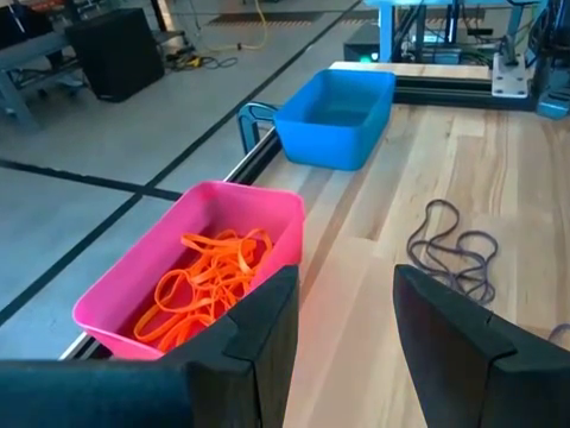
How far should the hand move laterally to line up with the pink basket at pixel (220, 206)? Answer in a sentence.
The sideways correction needed to align the end effector with the pink basket at pixel (220, 206) is 11.5 cm left.
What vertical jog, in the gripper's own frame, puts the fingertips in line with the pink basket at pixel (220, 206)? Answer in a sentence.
The up/down move of the end effector in its own frame that lines it up with the pink basket at pixel (220, 206) is 7.6 cm down.
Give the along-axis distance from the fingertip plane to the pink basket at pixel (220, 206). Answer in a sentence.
The approach depth from the fingertips to the pink basket at pixel (220, 206) is about 29.9 cm.
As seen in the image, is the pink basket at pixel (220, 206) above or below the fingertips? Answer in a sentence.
The pink basket at pixel (220, 206) appears above the fingertips in the image.
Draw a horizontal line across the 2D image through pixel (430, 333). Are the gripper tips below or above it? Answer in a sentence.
In the 2D image, the gripper tips are above pixel (430, 333).
